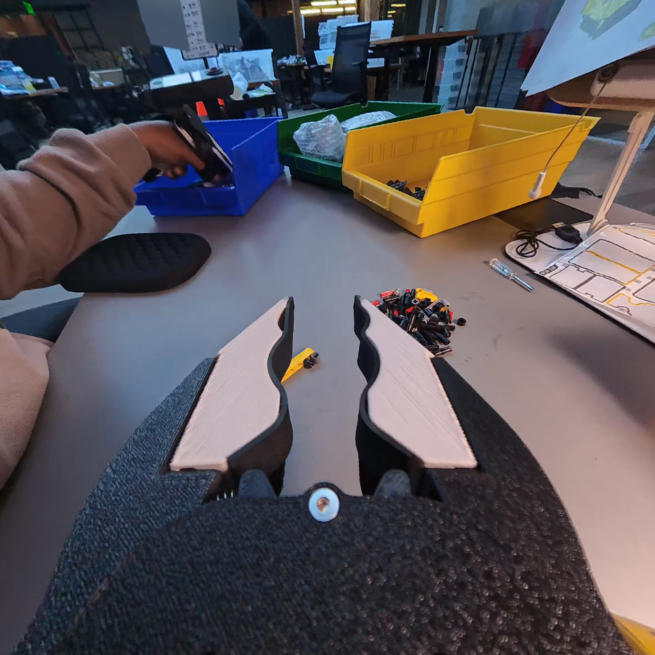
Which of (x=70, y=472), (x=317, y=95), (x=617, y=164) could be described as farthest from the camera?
(x=317, y=95)

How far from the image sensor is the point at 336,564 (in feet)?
0.145

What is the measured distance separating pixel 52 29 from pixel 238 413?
771.0 cm

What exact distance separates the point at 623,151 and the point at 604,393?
9.18 inches

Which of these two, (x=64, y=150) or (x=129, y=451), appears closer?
(x=129, y=451)

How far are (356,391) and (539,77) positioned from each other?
336 mm

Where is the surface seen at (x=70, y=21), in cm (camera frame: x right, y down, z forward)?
(-412.9, -491.2, 440.9)

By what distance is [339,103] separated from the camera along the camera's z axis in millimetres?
3001

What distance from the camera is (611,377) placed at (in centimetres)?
20.9

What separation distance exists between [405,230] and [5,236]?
0.478 metres

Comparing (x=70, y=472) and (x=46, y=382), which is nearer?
(x=70, y=472)

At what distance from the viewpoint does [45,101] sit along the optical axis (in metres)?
3.263

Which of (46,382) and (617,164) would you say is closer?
(46,382)

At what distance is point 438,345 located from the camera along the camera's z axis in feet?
0.781

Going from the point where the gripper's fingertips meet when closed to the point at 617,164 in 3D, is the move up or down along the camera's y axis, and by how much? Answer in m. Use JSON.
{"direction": "up", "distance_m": 0.144}

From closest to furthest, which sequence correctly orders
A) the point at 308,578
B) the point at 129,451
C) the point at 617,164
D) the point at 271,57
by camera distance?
the point at 308,578, the point at 129,451, the point at 617,164, the point at 271,57

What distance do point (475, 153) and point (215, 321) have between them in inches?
13.74

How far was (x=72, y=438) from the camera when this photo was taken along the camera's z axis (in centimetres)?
20.7

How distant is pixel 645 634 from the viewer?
0.114 m

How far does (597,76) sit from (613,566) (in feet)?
1.119

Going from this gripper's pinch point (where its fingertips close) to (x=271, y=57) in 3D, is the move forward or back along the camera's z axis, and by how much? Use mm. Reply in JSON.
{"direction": "forward", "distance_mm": 2059}

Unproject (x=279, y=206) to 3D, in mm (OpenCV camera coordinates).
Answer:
(-88, -223, 506)

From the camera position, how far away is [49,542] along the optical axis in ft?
0.526

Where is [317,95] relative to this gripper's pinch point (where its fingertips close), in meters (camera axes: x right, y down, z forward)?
(-0.117, -2.690, 3.044)

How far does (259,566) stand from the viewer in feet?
0.144

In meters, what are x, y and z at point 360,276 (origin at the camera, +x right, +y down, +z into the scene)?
(0.040, -0.061, 0.329)

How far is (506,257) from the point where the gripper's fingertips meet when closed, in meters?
0.295
